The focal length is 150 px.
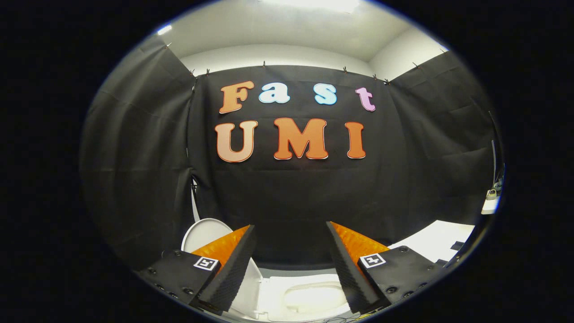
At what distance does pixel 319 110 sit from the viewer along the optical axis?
1113 mm

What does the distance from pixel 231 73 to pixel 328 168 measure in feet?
4.720

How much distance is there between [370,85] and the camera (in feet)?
3.914

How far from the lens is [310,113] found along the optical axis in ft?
3.627

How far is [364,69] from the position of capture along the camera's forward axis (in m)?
1.247

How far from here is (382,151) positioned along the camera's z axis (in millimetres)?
1121

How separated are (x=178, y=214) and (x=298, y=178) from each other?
3.276 feet

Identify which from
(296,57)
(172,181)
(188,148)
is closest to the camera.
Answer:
(172,181)

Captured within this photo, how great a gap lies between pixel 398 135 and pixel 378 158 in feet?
1.261

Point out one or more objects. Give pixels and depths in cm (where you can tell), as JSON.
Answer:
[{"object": "black cloth wall", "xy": [291, 197], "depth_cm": 107.7}, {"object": "white rounded plastic toilet lid", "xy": [204, 233]}, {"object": "white ceramic toilet", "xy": [309, 298]}, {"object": "pale ceiling", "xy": [287, 27]}]

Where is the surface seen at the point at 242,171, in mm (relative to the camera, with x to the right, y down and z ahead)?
(-370, 36, 1082)

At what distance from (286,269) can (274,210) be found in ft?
2.642

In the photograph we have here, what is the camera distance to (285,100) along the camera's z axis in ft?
3.642

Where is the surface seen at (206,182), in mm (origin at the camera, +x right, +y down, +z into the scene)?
(-740, 152, 1121)

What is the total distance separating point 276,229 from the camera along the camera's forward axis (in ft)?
3.610

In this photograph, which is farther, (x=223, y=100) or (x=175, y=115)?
(x=223, y=100)

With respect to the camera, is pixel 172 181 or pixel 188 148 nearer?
pixel 172 181

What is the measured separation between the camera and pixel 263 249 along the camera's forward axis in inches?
44.27
